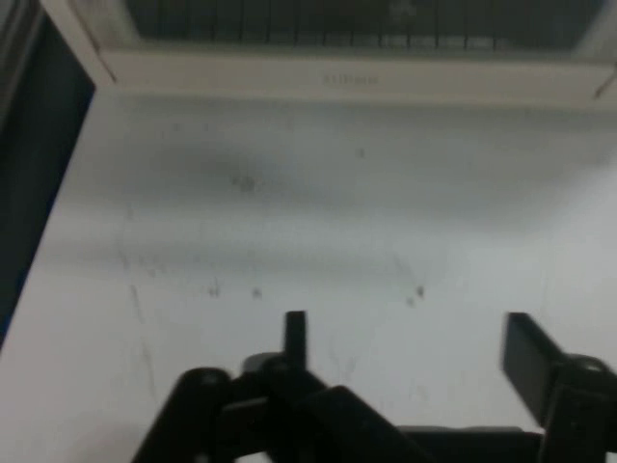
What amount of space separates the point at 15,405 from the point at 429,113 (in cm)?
41.6

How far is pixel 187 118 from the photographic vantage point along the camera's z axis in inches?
20.71

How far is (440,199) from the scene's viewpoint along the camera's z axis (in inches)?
19.50

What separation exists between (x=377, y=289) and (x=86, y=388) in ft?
0.788

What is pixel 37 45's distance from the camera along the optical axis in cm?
55.0

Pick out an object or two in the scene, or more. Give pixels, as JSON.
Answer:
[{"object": "oven", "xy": [358, 58]}]

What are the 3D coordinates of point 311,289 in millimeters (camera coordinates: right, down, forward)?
(2, 48, 474)

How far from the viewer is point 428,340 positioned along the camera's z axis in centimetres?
45.9

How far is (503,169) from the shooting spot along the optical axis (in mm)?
503

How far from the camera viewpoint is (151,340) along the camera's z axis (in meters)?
0.465

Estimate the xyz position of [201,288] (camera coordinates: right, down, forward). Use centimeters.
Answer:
(-8.8, 4.8, 47.7)

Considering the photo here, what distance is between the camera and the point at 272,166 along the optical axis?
0.509m

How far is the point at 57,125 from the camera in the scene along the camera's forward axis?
1.779 ft

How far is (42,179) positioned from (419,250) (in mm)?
341

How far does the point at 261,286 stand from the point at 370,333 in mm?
95
